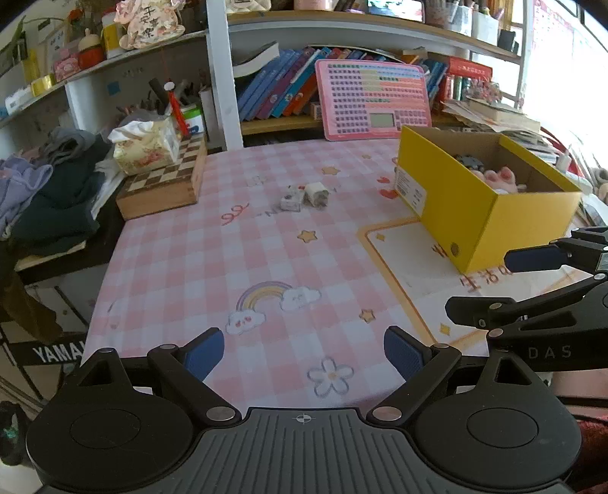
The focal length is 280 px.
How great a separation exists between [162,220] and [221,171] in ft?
0.573

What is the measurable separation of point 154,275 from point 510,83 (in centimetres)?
143.7

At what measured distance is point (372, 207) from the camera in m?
0.423

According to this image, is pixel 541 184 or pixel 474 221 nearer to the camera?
pixel 474 221

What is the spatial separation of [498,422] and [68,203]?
58.9 centimetres

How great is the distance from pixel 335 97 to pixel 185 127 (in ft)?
1.200

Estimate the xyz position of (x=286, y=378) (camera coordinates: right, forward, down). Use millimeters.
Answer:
(-16, 236, 102)

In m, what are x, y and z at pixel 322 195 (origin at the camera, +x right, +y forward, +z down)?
(0.025, 0.417, -0.099)

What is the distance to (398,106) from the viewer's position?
637 millimetres

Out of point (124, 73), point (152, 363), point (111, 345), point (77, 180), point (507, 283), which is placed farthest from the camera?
point (124, 73)

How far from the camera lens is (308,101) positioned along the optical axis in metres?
0.656

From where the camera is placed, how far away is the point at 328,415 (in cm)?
6.0

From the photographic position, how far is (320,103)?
2.104 feet

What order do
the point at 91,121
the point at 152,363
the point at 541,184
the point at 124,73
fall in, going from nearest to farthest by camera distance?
the point at 152,363, the point at 541,184, the point at 91,121, the point at 124,73

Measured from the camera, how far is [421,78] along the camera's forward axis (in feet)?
2.034

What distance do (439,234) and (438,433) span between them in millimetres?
348

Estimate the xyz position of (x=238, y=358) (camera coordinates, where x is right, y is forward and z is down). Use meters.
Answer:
(-0.063, 0.250, 0.090)

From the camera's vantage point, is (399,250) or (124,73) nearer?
(399,250)

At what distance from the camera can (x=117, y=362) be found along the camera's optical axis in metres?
0.074

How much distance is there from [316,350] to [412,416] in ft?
0.664

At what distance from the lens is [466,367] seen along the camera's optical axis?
7.9 cm

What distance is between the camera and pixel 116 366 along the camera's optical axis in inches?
2.83

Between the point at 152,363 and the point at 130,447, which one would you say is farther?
the point at 152,363
